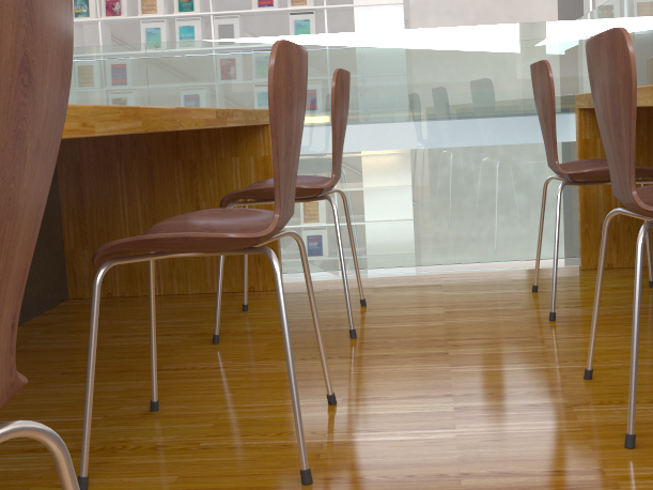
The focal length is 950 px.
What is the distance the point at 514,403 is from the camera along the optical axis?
183 centimetres

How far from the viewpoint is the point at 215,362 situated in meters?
2.30

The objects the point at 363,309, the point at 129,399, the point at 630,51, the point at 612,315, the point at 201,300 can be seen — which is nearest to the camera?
the point at 630,51

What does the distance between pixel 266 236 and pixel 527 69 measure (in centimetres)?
194

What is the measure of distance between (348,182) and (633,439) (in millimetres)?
1868

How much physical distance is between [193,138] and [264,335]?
89 cm

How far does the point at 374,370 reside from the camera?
2.13m

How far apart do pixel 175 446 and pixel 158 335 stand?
945 millimetres

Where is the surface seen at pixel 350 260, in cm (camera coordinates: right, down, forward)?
(8, 5, 332)

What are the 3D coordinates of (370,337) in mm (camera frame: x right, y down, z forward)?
(114, 239, 2453)

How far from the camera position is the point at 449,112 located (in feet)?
10.6

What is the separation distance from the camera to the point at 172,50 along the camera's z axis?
806cm

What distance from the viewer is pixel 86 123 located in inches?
57.0

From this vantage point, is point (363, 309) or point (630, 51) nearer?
point (630, 51)

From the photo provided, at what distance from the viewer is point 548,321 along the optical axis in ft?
8.21

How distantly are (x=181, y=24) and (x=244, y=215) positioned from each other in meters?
7.67

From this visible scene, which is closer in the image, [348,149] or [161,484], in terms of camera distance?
[161,484]

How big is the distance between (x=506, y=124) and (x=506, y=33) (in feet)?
15.7

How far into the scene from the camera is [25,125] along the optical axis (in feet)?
2.02

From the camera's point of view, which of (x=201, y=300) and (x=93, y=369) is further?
(x=201, y=300)

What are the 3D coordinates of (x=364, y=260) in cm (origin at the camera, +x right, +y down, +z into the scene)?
(14, 5, 332)

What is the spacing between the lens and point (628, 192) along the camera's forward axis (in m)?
1.63

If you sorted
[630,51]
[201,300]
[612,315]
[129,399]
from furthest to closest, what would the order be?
1. [201,300]
2. [612,315]
3. [129,399]
4. [630,51]
